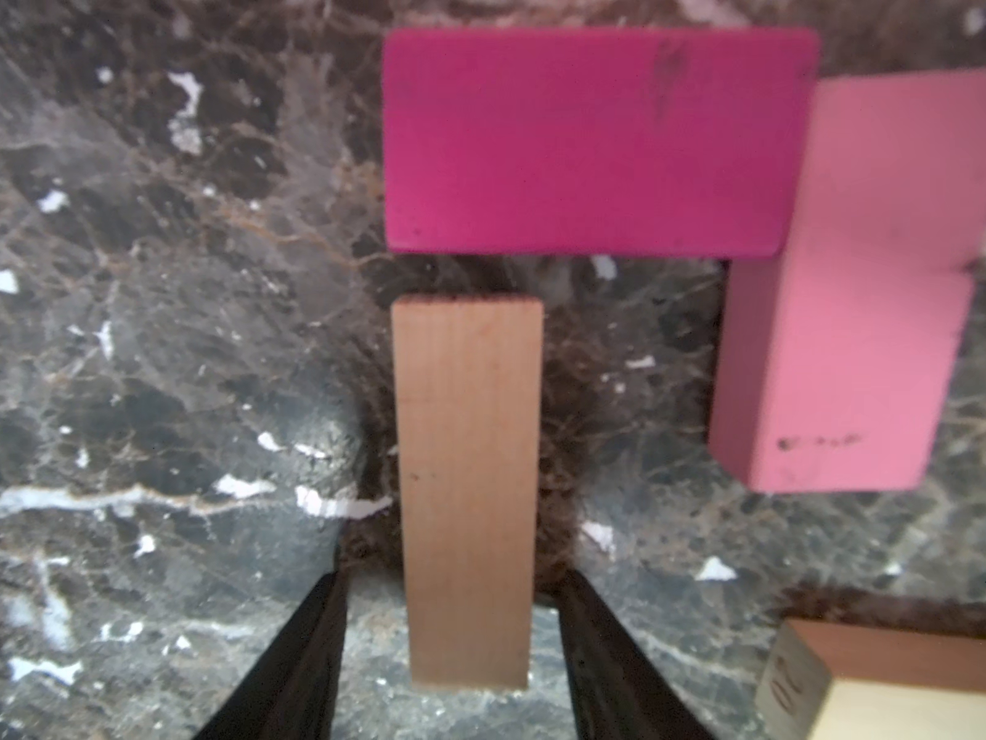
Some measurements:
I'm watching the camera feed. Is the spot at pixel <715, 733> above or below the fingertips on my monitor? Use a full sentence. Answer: In the photo, the spot at pixel <715, 733> is below the fingertips.
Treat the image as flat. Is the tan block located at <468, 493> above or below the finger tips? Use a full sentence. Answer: In the image, the tan block located at <468, 493> is above the finger tips.
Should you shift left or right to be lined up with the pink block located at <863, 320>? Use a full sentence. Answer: The lateral correction needed for the pink block located at <863, 320> is to the right.
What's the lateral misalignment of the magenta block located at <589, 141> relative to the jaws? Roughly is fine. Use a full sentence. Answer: The lateral offset of the magenta block located at <589, 141> from the gripper fingertips is 2 centimetres to the right.
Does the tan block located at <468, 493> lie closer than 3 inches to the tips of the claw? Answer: yes
